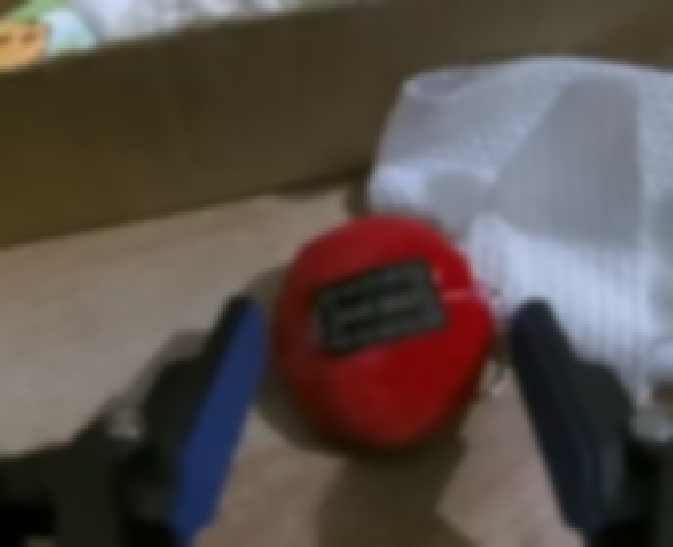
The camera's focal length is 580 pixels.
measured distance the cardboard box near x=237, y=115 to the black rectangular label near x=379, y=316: 5.4 cm
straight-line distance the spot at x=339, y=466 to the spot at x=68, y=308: 8.0 cm
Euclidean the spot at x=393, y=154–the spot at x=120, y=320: 8.4 cm
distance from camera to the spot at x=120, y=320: 14.3 cm
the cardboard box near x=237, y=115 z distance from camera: 12.6 cm
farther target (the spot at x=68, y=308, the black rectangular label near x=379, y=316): The spot at x=68, y=308
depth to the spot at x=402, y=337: 11.4 cm
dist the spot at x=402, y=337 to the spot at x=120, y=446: 5.8 cm
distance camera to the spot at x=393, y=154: 15.0 cm
